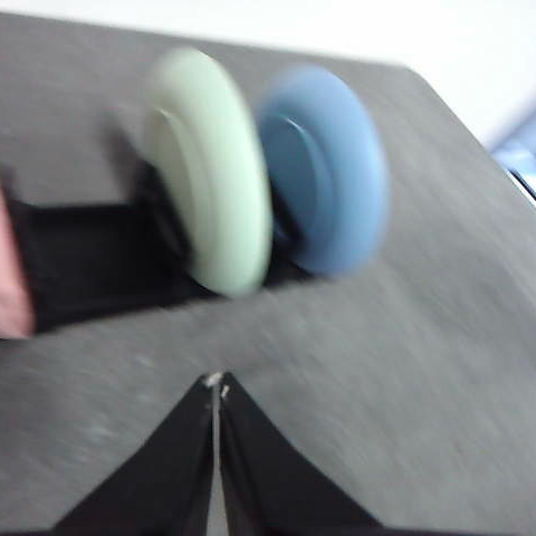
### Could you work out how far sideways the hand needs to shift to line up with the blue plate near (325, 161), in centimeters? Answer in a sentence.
Taken left-right from the claw, the blue plate near (325, 161) is located 8.5 centimeters to the right.

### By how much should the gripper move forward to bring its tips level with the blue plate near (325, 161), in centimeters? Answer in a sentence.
The along-axis distance from the fingertips to the blue plate near (325, 161) works out to 29.7 centimeters.

